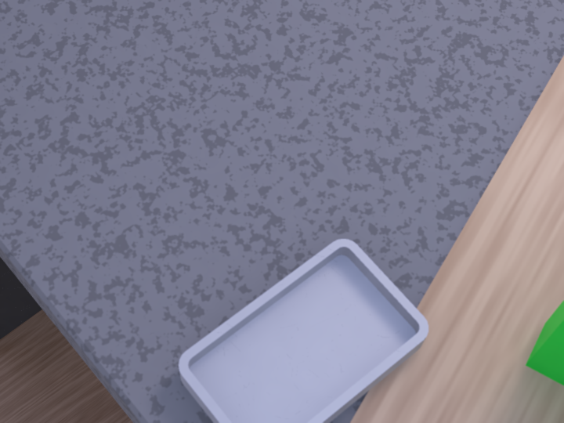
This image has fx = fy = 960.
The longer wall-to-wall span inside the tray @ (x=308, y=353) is 8.0 centimeters.
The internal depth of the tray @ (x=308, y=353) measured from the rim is 0.8 centimeters.
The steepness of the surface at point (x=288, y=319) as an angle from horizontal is 0°.
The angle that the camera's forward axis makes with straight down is 27°.
